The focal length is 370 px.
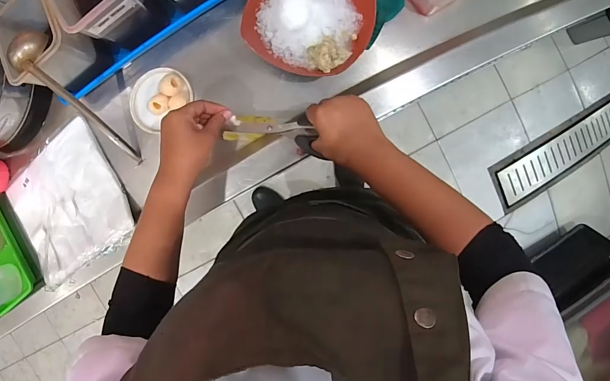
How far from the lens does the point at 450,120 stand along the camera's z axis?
1.327m

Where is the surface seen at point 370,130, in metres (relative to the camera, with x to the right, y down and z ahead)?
(0.077, -0.070, 0.418)

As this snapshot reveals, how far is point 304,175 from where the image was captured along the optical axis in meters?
1.378

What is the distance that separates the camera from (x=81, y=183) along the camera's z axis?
1.773ft

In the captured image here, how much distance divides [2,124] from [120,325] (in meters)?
0.400

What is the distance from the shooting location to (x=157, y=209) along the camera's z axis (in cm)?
38.1

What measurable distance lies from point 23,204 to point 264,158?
0.464 metres

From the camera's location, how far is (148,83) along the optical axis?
1.714 ft

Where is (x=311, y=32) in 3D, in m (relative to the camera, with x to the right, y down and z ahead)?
(0.014, -0.215, 0.467)

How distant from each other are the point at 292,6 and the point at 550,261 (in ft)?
5.533

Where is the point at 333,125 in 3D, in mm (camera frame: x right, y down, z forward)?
(33, -74, 417)

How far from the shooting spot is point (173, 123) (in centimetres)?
40.4

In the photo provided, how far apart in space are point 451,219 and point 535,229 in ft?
4.177

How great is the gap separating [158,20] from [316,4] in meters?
0.243

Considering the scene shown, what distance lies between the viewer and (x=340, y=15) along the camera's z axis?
47.7 cm

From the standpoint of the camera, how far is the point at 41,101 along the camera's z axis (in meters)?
0.531

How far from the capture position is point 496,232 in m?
0.356
